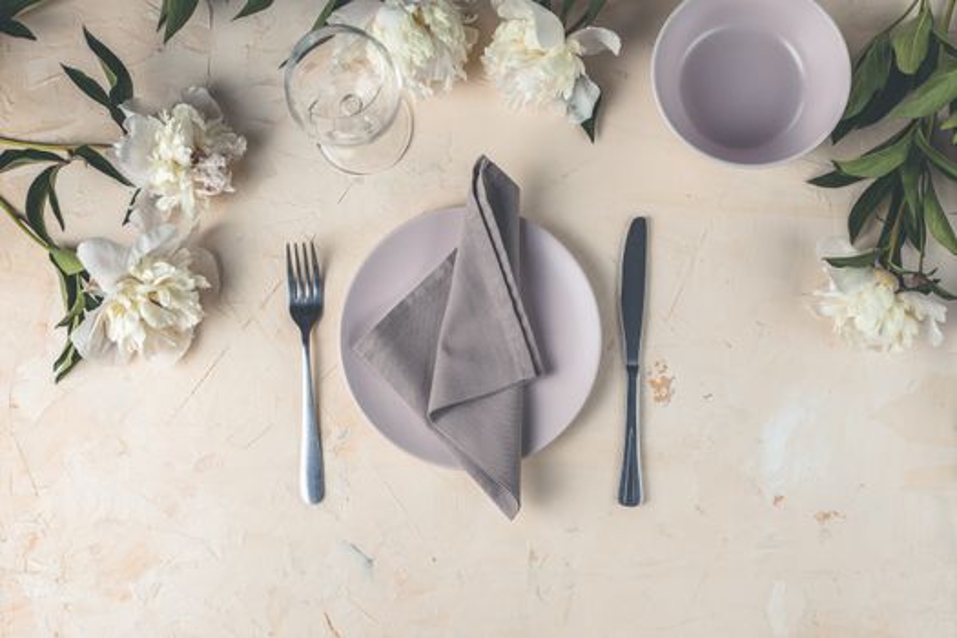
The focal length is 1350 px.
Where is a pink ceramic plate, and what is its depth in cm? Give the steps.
Location: (542, 303)
Edges: (343, 316), (600, 341)
Size in the image = √((600 − 343)² + (341 − 316)²) = 258 px
Actual size ≈ 19.7 cm
Distance = focal length × actual size / size in the image = 1350 × 19.7 / 258 = 103.1 cm
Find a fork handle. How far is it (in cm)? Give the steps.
Location: (310, 438)
Edges: (307, 334), (312, 504)
Size in the image = √((312 − 307)² + (504 − 334)²) = 170 px
Actual size ≈ 13.1 cm
Distance = focal length × actual size / size in the image = 1350 × 13.1 / 170 = 104.0 cm
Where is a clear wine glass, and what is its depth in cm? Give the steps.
Location: (349, 99)
Edges: (312, 31), (385, 168)
Size in the image = √((385 − 312)² + (168 − 31)²) = 155 px
Actual size ≈ 11.8 cm
Distance = focal length × actual size / size in the image = 1350 × 11.8 / 155 = 102.8 cm
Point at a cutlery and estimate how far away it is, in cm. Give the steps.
Location: (633, 360)
Edges: (629, 505), (637, 217)
Size in the image = √((637 − 629)² + (505 − 217)²) = 288 px
Actual size ≈ 22.1 cm
Distance = focal length × actual size / size in the image = 1350 × 22.1 / 288 = 103.6 cm
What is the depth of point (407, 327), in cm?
100.8
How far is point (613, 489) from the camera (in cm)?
103.9
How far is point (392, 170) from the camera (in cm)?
104.8
